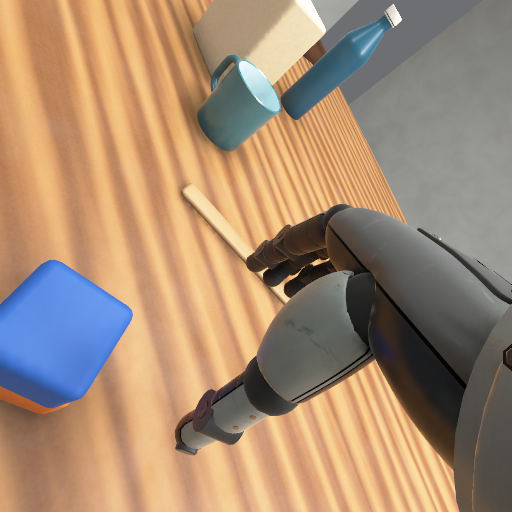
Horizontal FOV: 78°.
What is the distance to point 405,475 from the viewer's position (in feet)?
1.448

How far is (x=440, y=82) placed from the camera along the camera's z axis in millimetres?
4658

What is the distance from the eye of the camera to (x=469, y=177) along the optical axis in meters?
4.514

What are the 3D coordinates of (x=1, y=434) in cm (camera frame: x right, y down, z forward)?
(-13.9, 9.7, 17.0)

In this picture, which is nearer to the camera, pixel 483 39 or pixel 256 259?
pixel 256 259

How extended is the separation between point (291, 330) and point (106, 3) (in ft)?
1.644

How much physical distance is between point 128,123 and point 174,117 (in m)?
0.079

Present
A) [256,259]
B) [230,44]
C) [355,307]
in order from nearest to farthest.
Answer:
[355,307] < [256,259] < [230,44]

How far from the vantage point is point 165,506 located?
213 mm

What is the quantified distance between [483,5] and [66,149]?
6.175 metres

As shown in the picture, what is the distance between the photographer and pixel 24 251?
8.45 inches

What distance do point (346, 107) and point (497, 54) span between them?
4725mm

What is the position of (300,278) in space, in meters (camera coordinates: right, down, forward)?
(0.026, 0.013, 0.179)

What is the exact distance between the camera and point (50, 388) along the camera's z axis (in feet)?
0.420

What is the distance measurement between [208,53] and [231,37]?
0.168ft

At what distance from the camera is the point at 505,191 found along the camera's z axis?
4275 mm

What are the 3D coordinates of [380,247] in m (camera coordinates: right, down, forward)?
(0.032, -0.002, 0.080)

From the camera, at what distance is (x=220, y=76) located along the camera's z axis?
0.451 meters

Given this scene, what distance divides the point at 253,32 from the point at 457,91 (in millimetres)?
5434

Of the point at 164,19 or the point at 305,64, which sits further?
the point at 305,64

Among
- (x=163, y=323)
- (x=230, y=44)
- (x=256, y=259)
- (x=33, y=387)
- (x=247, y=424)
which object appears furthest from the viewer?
(x=230, y=44)

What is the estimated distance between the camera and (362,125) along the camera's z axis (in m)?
5.405

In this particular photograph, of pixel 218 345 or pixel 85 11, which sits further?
pixel 85 11
